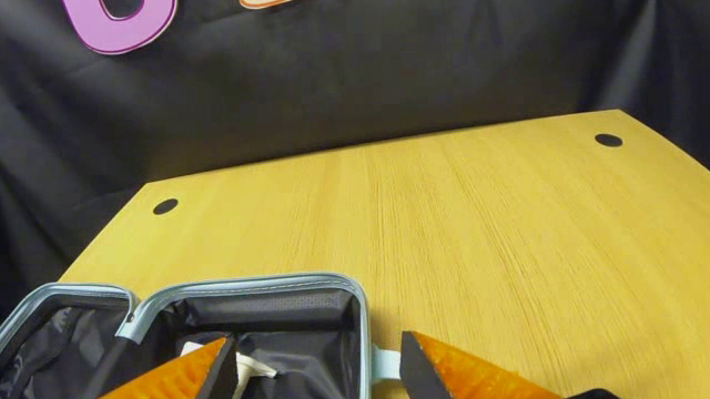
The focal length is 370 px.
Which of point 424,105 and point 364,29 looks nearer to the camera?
point 364,29

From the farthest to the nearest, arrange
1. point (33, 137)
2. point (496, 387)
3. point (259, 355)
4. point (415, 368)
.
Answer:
1. point (33, 137)
2. point (259, 355)
3. point (415, 368)
4. point (496, 387)

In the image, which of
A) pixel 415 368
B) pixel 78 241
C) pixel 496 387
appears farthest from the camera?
pixel 78 241

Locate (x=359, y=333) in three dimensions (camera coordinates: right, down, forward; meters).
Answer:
(0.006, 0.121, 0.265)

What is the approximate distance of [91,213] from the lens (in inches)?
27.23

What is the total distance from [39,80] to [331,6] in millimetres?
653

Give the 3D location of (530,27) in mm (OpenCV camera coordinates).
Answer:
(371, -389, 577)

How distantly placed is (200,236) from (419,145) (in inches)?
17.61

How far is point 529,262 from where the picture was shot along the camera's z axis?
1.215 feet

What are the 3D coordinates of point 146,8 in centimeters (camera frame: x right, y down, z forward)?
(-36.8, -40.1, 47.5)

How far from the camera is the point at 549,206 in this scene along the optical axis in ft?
1.47

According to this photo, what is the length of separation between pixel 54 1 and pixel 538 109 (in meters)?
1.07

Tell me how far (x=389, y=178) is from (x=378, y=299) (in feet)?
0.90

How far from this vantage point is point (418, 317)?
1.108 feet

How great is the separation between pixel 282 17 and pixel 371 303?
53.8 centimetres

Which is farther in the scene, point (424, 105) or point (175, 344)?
point (424, 105)

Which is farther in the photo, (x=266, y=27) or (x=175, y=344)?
(x=266, y=27)

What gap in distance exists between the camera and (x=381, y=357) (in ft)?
0.87

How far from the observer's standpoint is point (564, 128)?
64.8cm

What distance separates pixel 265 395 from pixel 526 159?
0.56 m

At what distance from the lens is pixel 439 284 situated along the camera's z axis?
1.221 feet

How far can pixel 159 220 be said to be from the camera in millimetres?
594

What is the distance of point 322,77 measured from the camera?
0.61 meters
